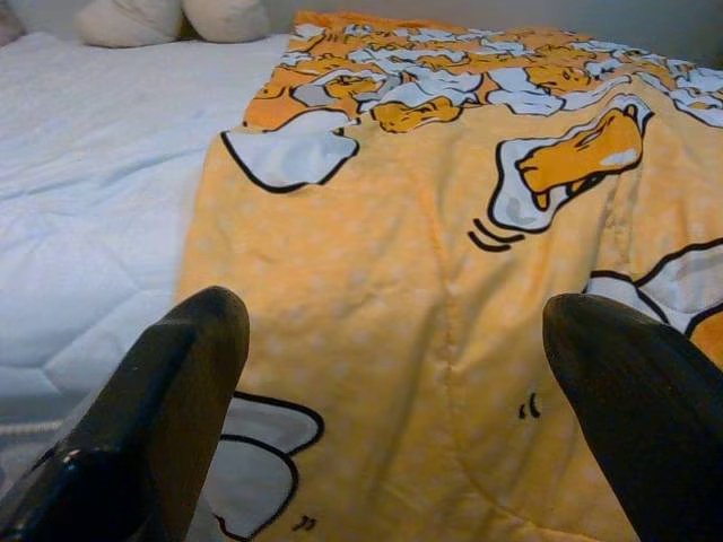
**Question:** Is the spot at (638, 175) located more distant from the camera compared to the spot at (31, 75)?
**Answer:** no

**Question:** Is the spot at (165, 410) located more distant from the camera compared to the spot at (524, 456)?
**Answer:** no

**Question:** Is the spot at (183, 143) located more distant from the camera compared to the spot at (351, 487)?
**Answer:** yes

